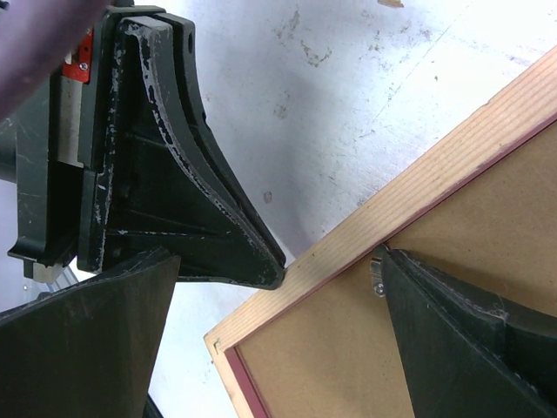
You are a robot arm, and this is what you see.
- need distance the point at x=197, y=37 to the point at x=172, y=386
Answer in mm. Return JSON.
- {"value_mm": 269}
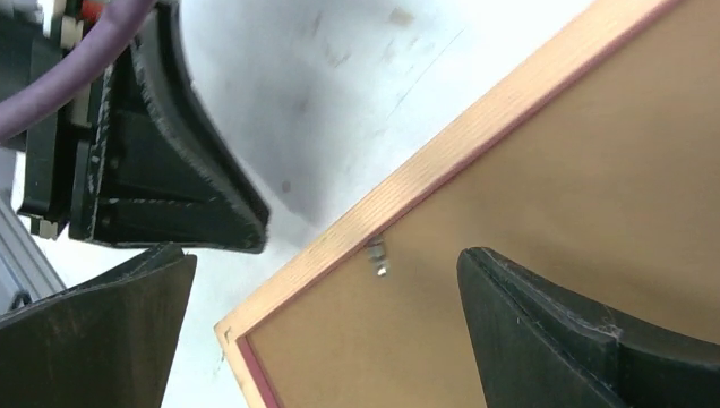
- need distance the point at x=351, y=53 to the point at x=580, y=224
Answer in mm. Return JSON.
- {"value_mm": 133}
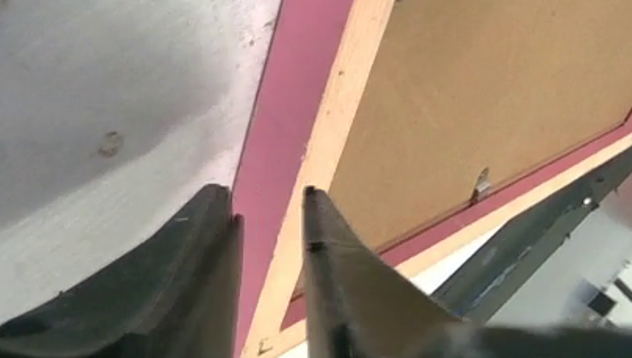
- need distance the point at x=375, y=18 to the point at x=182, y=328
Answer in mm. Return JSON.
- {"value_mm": 99}
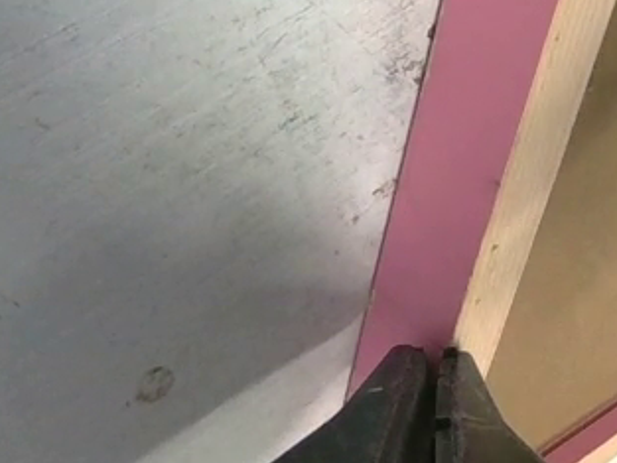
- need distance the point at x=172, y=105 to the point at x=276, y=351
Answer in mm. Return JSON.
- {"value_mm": 54}
